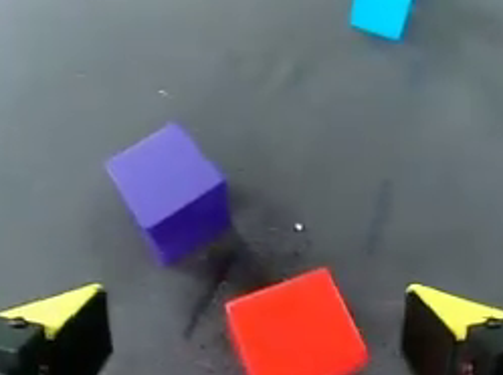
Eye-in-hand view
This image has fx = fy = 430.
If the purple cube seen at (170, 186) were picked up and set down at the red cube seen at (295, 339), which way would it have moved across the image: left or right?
right
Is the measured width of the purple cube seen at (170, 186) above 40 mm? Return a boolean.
false
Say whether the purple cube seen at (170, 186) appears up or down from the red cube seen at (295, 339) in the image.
up
